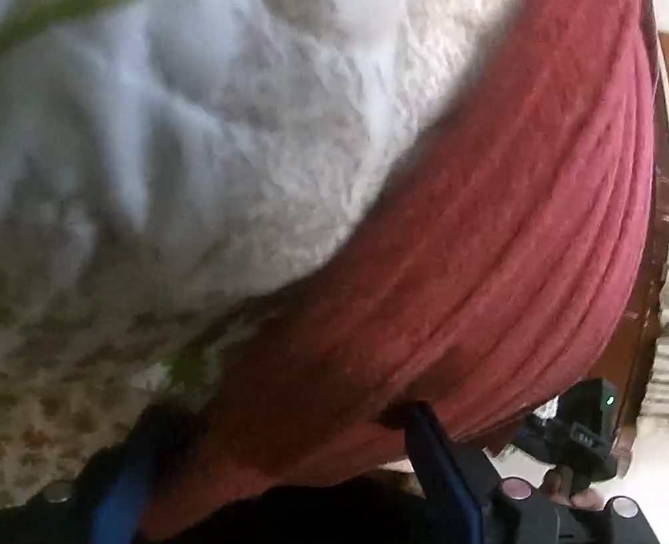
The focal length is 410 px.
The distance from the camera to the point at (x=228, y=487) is 9.9 cm.
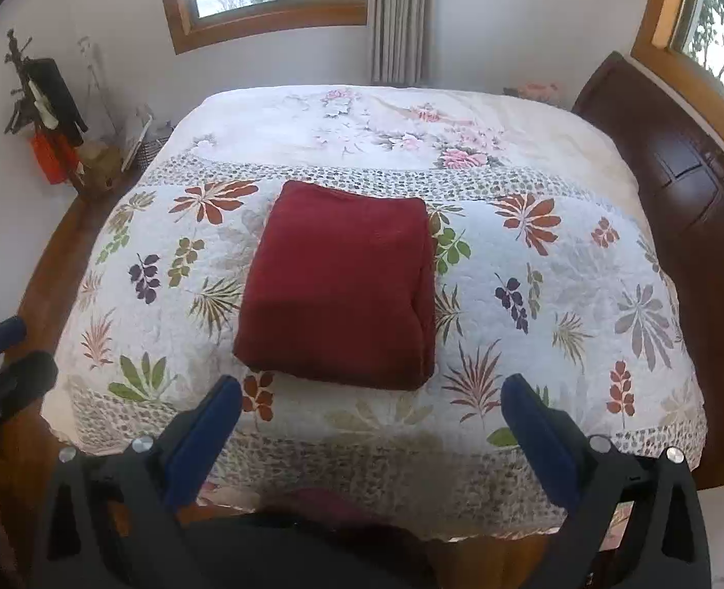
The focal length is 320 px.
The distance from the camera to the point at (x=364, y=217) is 41.6 cm.
